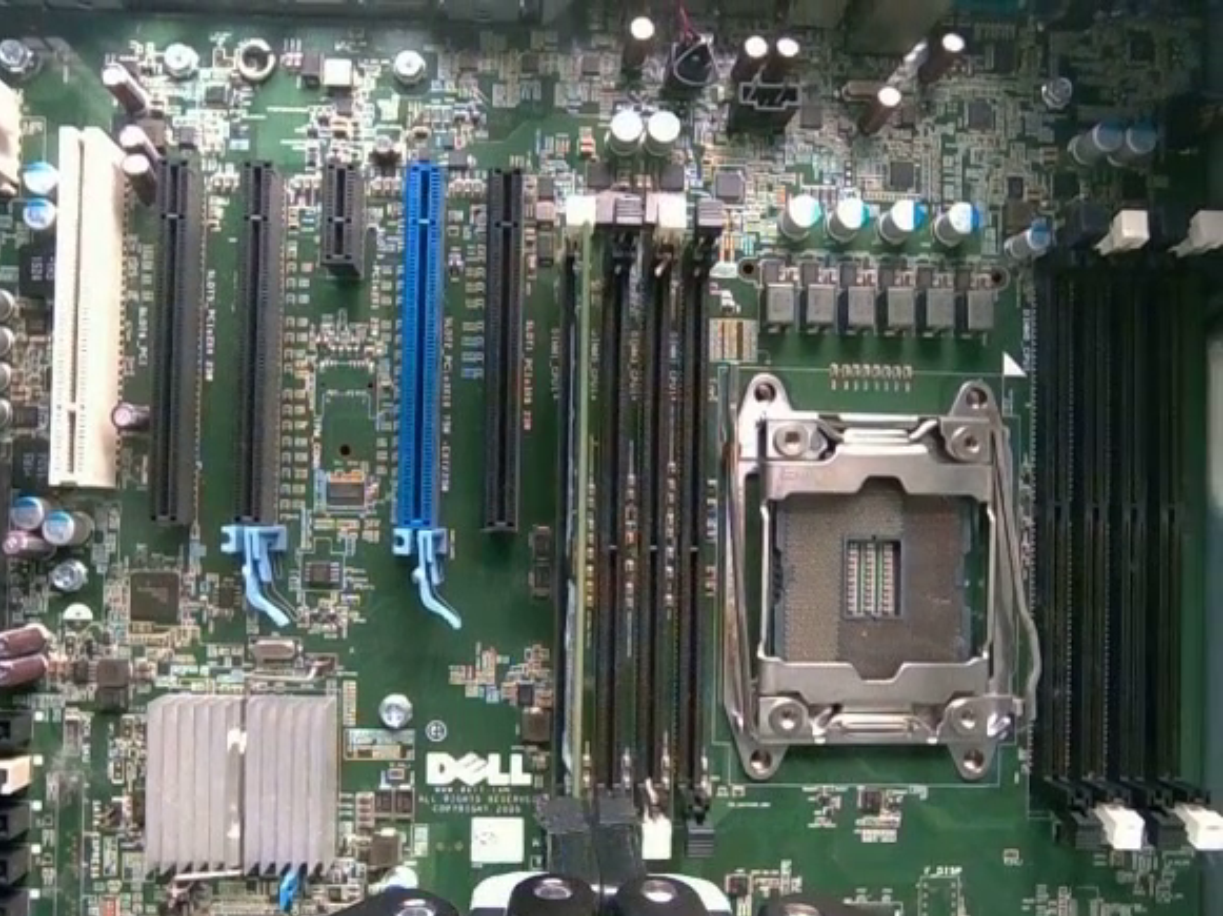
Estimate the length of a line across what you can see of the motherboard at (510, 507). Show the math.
True size ≈ 30.8 cm
Opposite edges: (11, 507), (1200, 507)
Size in the image = 1200 - 11 = 1189 px
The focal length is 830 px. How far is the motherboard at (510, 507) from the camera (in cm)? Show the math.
Depth = focal length × true size / size in the image = 830 × 30.8 / 1189 = 21.5 cm
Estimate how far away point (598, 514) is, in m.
0.21
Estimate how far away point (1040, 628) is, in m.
0.21
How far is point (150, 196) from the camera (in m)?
0.21
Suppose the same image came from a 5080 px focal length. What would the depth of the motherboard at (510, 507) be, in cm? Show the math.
Depth = focal length × true size / size in the image = 5080 × 30.8 / 1189 = 131.6 cm
